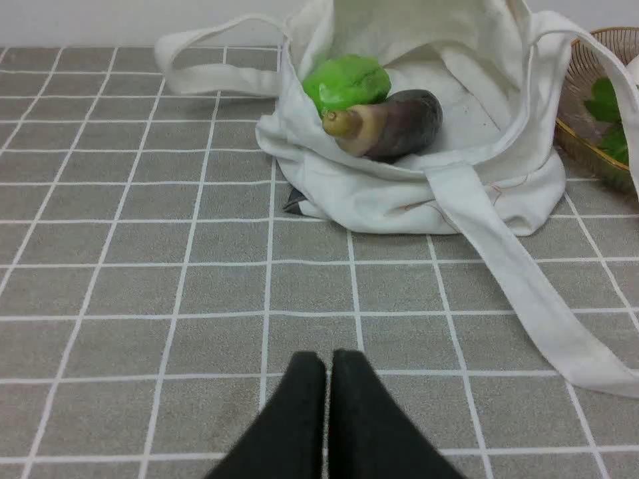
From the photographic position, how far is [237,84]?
41.4 centimetres

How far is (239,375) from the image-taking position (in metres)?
0.267

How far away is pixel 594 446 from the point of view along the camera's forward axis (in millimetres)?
249

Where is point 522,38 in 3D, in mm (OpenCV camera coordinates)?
(122, -120, 364)

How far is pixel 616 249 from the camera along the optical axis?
0.340 m

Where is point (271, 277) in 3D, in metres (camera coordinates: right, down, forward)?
(-0.025, 0.020, 0.313)

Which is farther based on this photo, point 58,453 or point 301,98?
point 301,98

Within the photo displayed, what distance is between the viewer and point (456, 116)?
426 millimetres

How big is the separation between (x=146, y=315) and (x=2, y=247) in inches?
3.81

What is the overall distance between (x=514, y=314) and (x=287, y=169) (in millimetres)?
151

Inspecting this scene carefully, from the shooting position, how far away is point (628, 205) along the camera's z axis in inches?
14.42

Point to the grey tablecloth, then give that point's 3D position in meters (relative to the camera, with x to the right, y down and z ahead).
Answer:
(88,285), at (-0.117, 0.023, 0.304)

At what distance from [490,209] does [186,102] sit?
262mm

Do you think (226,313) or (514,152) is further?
(514,152)

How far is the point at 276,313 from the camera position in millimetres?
295

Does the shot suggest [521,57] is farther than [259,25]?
No

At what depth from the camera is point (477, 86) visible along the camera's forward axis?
0.429 meters

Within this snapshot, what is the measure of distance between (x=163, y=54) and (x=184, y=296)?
0.156 metres
